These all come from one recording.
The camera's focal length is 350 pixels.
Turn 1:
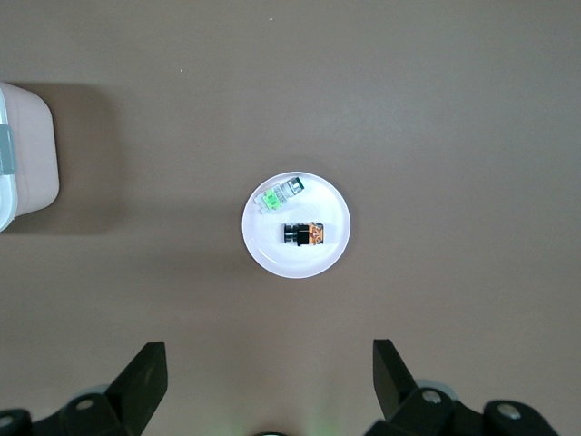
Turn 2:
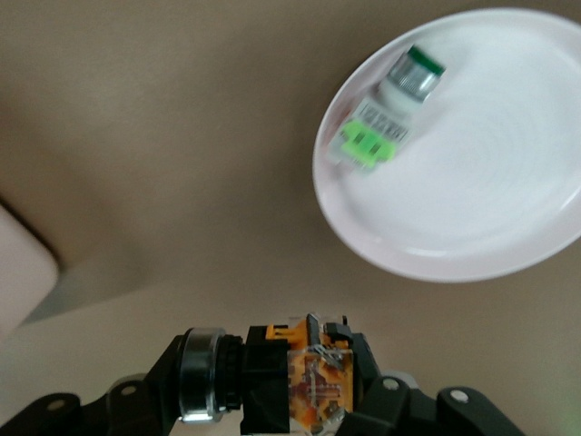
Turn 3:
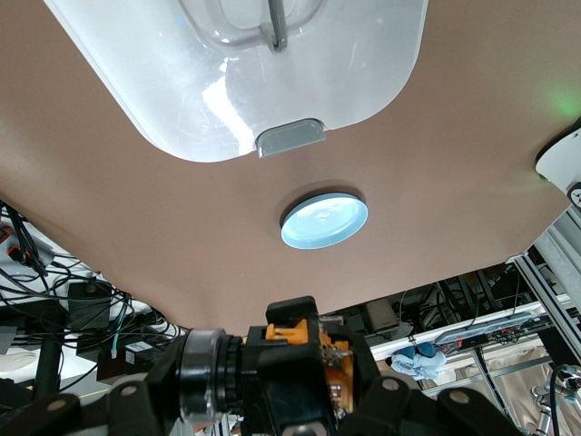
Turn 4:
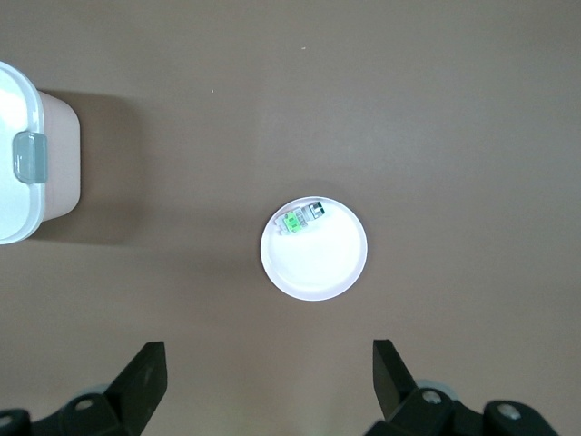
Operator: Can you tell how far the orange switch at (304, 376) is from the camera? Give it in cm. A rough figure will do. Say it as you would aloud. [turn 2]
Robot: Thirteen centimetres.
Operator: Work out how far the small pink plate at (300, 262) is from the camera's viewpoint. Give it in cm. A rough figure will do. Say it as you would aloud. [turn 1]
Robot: Sixty-three centimetres.
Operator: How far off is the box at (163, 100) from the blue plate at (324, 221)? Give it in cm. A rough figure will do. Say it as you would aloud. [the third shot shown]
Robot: Fifty-one centimetres.
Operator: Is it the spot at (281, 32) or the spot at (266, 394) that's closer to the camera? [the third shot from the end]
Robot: The spot at (266, 394).
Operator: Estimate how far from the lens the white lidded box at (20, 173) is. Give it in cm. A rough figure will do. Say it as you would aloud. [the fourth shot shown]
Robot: Forty-five centimetres.
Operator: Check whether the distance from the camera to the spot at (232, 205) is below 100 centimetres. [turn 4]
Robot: Yes.
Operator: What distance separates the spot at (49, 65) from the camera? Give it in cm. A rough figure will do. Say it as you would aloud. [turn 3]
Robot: Thirty-seven centimetres.
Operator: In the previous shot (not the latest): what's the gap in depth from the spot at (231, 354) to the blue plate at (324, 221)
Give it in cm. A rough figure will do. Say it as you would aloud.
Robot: Sixty centimetres.
